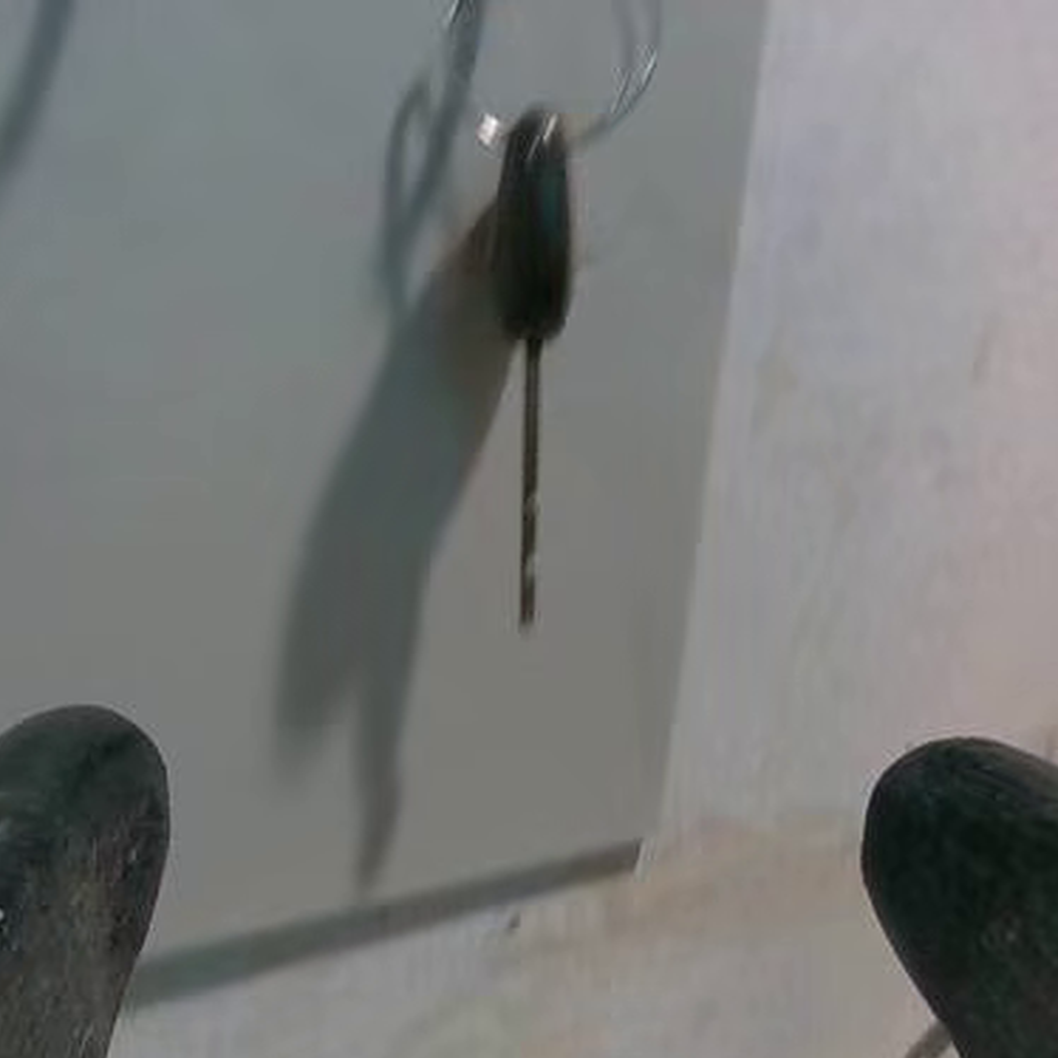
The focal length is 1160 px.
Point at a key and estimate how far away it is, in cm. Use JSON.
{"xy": [533, 213], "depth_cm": 17.2}
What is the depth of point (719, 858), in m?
0.282
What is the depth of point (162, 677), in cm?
18.3
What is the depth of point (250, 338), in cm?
17.6
